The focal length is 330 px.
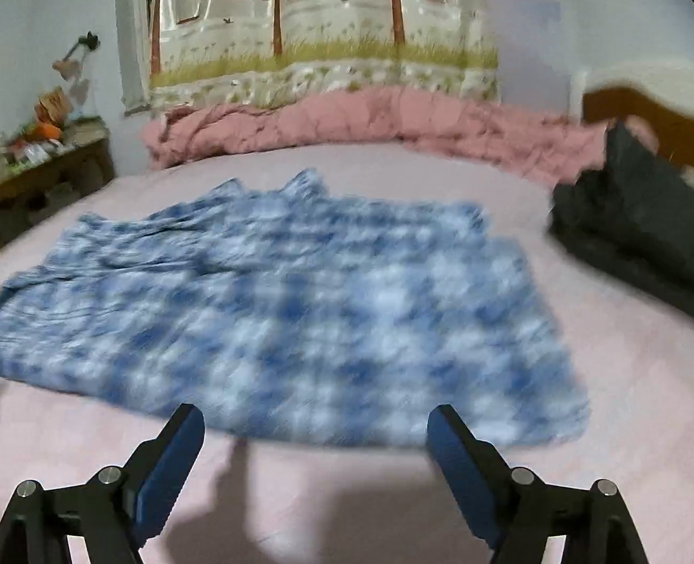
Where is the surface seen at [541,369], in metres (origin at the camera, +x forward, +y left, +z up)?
(0.161, -0.114, -0.046)

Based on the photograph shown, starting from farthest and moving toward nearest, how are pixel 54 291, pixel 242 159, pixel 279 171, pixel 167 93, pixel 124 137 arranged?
pixel 124 137 → pixel 167 93 → pixel 242 159 → pixel 279 171 → pixel 54 291

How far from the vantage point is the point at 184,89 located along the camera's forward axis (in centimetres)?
112.1

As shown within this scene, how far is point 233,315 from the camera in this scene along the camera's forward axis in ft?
0.692

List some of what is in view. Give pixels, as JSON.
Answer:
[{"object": "dark folded garment", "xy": [647, 247]}]

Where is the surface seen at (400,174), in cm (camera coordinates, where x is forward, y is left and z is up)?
(63.3, -11.0, 21.7)

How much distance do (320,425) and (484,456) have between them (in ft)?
0.275

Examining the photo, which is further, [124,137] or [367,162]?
[124,137]

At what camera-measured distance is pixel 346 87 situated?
1124 millimetres

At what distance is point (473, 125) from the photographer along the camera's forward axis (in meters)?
0.805

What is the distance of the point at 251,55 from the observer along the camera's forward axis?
1.145m

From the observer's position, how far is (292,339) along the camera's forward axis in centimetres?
19.6

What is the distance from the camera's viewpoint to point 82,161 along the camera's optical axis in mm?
1183

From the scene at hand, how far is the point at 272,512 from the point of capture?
0.107m

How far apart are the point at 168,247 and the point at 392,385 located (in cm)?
32.4

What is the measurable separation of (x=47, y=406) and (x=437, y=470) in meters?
0.243

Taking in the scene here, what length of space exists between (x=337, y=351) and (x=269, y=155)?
2.957 feet

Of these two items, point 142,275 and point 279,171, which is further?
point 279,171
